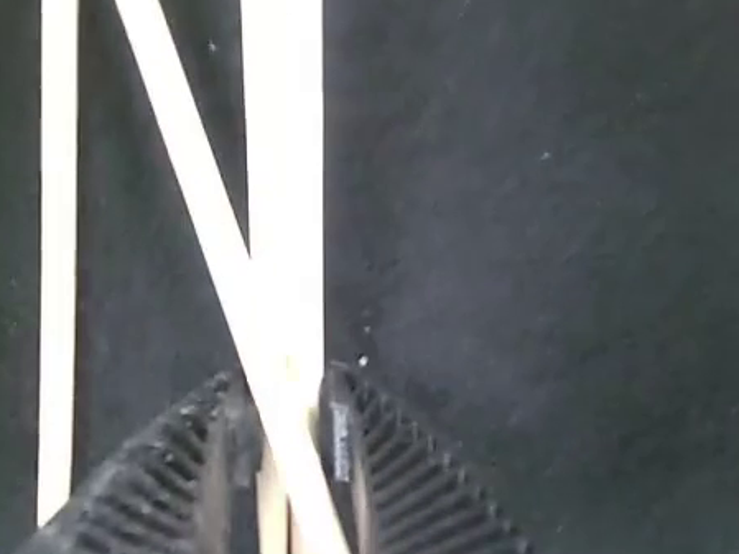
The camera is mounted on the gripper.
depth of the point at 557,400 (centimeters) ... 16
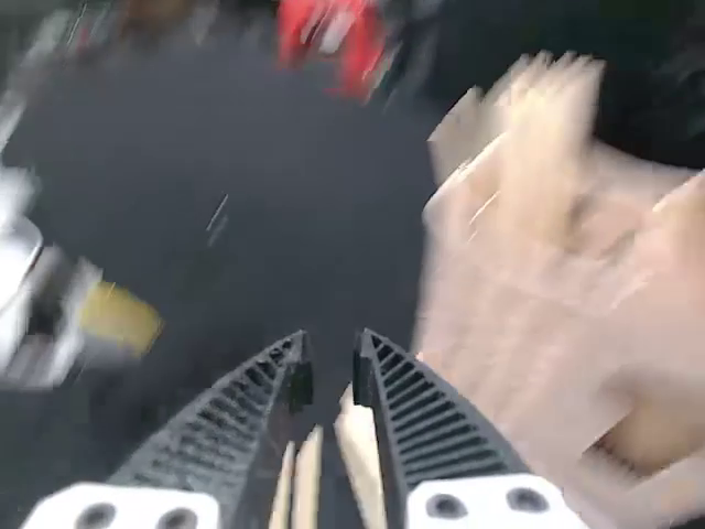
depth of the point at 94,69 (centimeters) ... 50
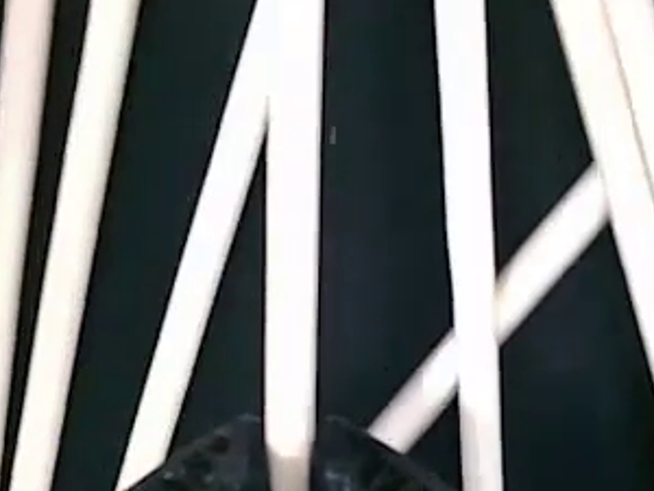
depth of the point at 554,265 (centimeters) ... 14
